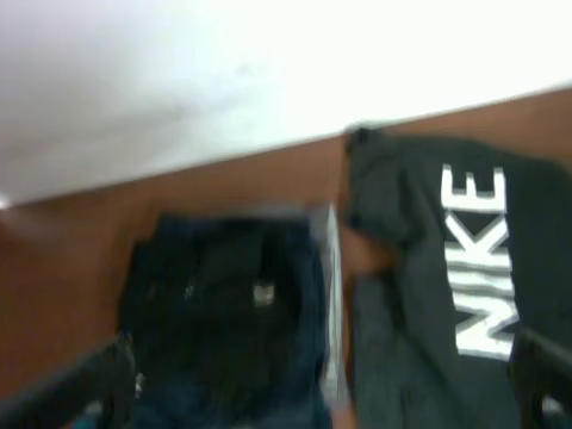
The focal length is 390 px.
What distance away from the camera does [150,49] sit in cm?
43.4

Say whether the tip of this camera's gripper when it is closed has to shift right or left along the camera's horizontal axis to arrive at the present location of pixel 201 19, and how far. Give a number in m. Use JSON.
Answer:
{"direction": "left", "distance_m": 0.093}

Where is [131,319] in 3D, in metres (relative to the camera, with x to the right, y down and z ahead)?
(-0.166, 0.115, 0.438)

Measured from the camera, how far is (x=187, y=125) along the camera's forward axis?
55.9 cm

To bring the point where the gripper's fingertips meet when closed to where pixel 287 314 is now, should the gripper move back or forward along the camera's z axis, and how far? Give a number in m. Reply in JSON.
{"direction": "forward", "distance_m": 0.349}

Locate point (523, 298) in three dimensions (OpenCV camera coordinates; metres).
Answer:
(0.294, 0.104, 0.448)

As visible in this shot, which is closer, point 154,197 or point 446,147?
point 446,147

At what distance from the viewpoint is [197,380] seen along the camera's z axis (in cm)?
40.9

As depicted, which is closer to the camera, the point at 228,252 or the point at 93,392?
the point at 93,392

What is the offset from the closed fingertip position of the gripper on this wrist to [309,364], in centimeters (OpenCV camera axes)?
(1.8, 13.4, 33.7)

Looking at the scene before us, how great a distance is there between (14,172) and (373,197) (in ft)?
1.789

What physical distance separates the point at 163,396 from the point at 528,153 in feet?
1.827

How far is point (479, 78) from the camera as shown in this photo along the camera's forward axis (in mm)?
503

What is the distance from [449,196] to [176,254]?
1.196 feet

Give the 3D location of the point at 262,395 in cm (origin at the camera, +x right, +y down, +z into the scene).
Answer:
(-2.4, 19.3, 41.7)

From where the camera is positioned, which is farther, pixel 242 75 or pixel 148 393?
pixel 242 75

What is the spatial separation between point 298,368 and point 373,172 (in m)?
0.293

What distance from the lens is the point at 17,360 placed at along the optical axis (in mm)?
605

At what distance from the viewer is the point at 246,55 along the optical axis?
1.465ft

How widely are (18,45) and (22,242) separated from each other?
1.257 ft

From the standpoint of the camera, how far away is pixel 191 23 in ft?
1.327

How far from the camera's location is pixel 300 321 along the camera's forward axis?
1.477 feet

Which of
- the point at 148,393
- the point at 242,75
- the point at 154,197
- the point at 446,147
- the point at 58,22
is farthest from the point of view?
the point at 154,197

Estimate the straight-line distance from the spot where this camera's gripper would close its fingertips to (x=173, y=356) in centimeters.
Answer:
36.5

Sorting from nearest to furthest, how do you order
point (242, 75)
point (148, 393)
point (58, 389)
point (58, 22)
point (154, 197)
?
1. point (58, 389)
2. point (58, 22)
3. point (148, 393)
4. point (242, 75)
5. point (154, 197)

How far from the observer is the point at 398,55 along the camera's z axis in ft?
1.501

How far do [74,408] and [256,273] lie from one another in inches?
14.48
